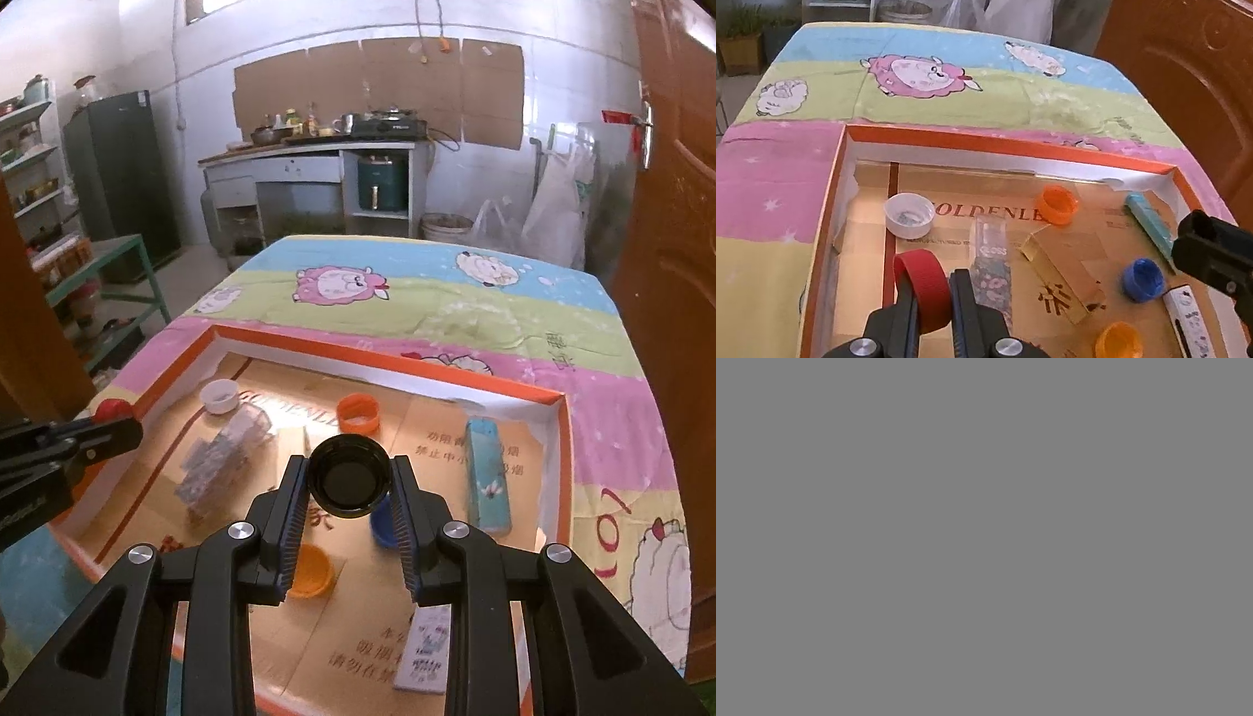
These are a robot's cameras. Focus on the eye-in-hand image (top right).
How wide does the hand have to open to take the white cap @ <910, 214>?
Roughly 3.0 cm.
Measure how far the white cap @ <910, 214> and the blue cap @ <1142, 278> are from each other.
Roughly 16.2 cm.
